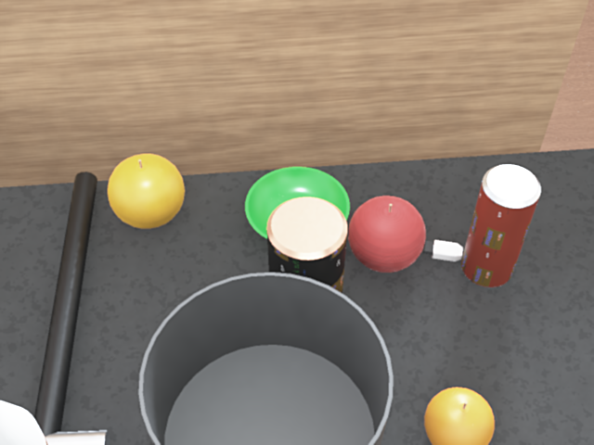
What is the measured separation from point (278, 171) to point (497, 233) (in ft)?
0.856

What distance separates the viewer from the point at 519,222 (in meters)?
0.753

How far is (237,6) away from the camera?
1.121 meters

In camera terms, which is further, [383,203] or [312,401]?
[383,203]

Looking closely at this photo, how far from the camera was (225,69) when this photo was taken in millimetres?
1205

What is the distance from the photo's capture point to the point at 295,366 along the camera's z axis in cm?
77.5

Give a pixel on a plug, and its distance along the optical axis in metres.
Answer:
(444, 250), 0.853 metres

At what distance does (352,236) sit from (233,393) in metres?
0.195

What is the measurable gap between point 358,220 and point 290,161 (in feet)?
1.858

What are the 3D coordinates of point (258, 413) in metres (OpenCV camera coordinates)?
(-0.035, 0.175, 0.744)

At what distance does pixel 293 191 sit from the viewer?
0.914m

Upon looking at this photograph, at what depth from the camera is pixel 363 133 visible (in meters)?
1.334

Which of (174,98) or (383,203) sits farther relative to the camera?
(174,98)

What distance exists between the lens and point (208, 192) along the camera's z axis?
921 millimetres

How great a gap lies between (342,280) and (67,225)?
0.984ft

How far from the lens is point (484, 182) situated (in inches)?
29.64

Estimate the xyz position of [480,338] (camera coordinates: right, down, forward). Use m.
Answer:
(0.179, 0.114, 0.799)
